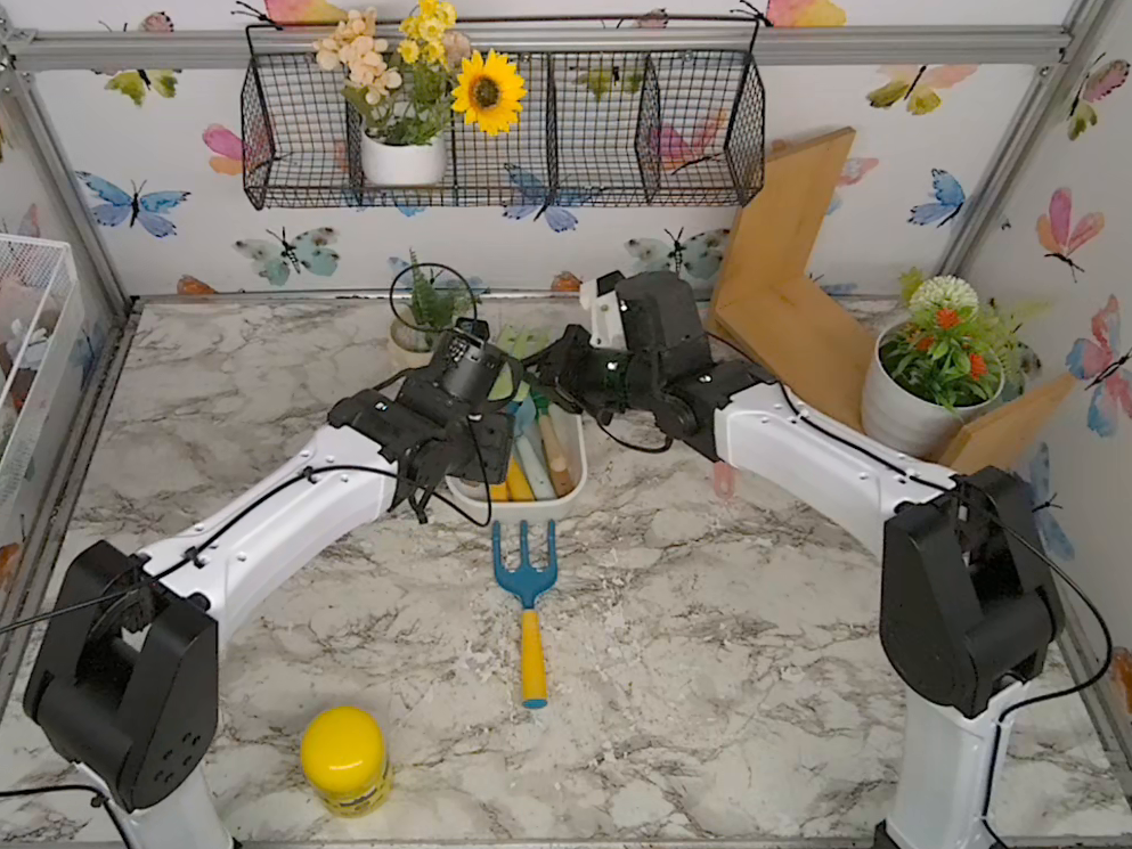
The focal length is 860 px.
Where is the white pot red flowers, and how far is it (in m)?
(950, 358), 0.841 m
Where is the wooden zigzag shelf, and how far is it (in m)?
(813, 341), 1.089 m
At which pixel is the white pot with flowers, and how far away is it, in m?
(401, 88), 0.875 m
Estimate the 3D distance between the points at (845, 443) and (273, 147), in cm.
73.9
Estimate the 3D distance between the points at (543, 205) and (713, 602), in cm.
55.8
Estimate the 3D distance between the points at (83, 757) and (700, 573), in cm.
67.8
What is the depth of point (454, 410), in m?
0.667
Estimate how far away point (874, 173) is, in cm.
111.1
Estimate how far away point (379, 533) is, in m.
0.999
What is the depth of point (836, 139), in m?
0.990
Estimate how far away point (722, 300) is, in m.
1.119
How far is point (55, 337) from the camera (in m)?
0.756
